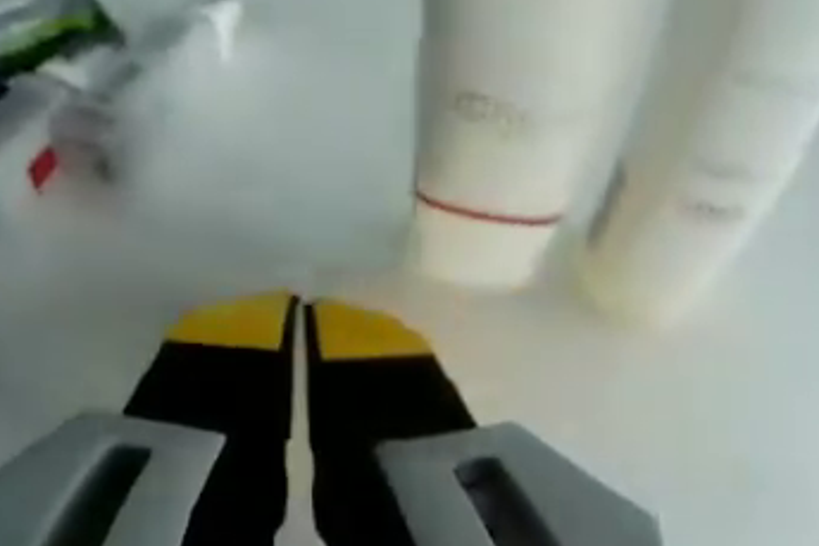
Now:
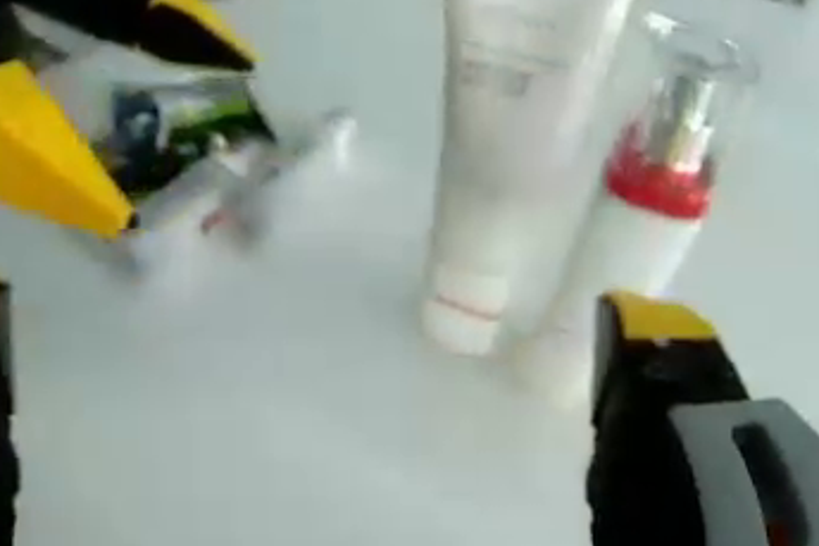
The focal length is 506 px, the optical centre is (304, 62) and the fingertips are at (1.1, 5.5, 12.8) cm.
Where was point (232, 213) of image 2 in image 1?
[75, 140]
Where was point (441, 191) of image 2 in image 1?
out of view
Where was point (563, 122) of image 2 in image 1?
out of view
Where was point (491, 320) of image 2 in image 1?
[538, 225]
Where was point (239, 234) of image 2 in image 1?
[92, 177]
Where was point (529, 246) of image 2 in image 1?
[609, 47]
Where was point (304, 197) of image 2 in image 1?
[182, 106]
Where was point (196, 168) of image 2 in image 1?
[19, 87]
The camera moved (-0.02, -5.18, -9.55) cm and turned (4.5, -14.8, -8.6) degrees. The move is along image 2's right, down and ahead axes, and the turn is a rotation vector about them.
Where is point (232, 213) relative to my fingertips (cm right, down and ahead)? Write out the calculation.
Match in image 1: (75, 140)
Lens distortion: noticeable, but triangulation still works here
Without the rotation = (75, 140) rotated by (-4.5, 14.8, 8.6) degrees = (206, 150)
Parallax in y = 150 - 213 = -63 px
Pixels from centre = 150 - 62 = 88 px
Depth = (focal length * move down - pixels from centre * move ahead) / parallax = (506 * (-5.18) - 88 * (-9.55)) / (-63) = (-2621.08 - (-840.4)) / (-63) = -1780.68 / (-63) = 28.3 cm
Right of the camera: about -4.2 cm
Down from the camera: about 8.8 cm
Offset = (right, down, depth) - fingertips = (-4.2, 8.8, 28.3) - (1.1, 5.5, 12.8) = (-5.3, 3.3, 15.5) cm
Between the fingers? no
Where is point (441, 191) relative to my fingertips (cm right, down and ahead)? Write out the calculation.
Match in image 1: out of view, so can't triangulate
Depth: about 17.9 cm
Right of the camera: about 5.1 cm
Down from the camera: about 4.8 cm
Offset = (right, down, depth) - fingertips = (5.1, 4.8, 17.9) - (1.1, 5.5, 12.8) = (4.0, -0.7, 5.1) cm
Between the fingers? no
